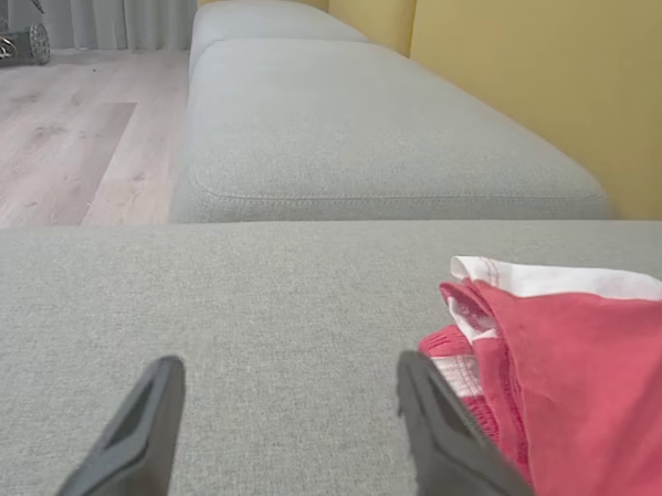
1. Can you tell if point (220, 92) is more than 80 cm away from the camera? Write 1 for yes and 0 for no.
1
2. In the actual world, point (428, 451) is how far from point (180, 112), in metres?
2.314 m.
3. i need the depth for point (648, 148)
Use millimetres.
735 mm.
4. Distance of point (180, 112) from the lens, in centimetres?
223.3 cm.
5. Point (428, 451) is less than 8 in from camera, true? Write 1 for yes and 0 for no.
1
